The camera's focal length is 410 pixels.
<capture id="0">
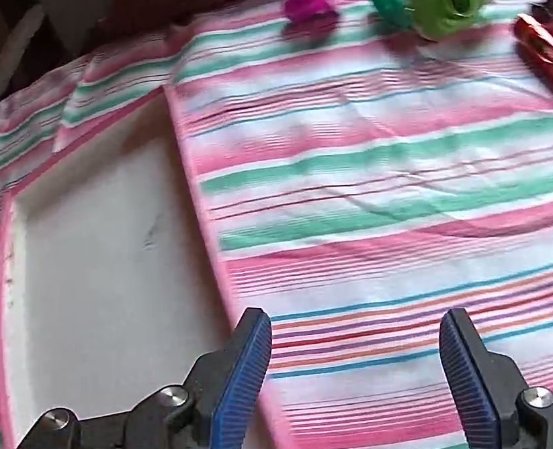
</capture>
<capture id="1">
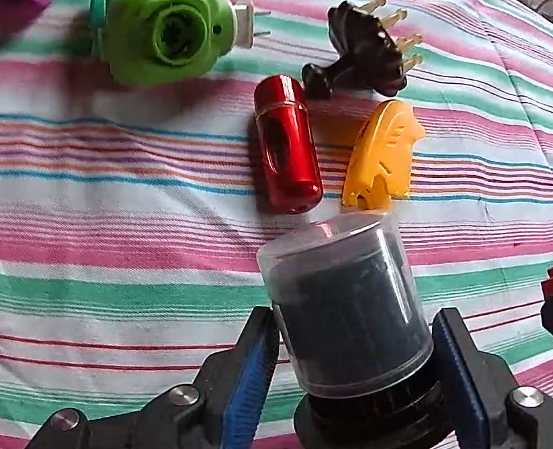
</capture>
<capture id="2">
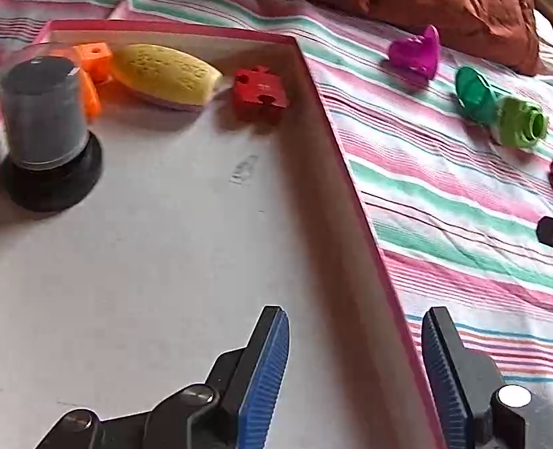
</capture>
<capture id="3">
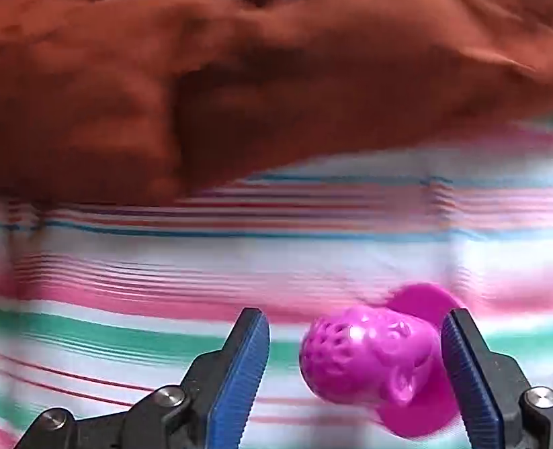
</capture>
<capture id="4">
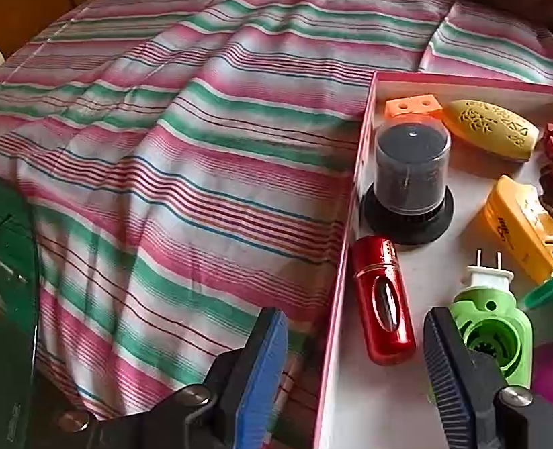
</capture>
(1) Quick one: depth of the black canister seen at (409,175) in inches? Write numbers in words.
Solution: eight inches
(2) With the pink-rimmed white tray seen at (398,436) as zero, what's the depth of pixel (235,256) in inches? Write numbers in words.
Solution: four inches
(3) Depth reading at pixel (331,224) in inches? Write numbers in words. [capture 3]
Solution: seven inches
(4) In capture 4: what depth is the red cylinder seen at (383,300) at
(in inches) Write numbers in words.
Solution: eight inches
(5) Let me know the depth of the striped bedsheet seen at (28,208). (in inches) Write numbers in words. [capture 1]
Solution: six inches
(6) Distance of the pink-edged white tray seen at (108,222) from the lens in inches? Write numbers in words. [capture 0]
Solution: twelve inches
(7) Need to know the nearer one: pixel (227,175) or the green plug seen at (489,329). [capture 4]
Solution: the green plug seen at (489,329)
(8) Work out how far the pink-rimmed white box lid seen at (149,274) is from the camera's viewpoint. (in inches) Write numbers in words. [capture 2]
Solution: seven inches
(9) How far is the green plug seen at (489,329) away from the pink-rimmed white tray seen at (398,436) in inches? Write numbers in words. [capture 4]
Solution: three inches
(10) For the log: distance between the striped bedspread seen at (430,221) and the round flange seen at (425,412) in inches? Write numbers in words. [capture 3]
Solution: four inches
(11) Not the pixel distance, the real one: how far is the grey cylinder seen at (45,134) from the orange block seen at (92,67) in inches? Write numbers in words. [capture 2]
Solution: four inches
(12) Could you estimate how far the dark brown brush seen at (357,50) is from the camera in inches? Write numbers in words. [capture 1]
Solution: eight inches
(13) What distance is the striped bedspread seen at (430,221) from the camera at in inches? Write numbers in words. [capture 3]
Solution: seven inches
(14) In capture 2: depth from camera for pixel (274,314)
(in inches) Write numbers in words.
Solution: four inches
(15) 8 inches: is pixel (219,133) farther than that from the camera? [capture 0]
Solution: yes
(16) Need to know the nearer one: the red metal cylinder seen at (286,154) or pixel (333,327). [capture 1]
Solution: pixel (333,327)
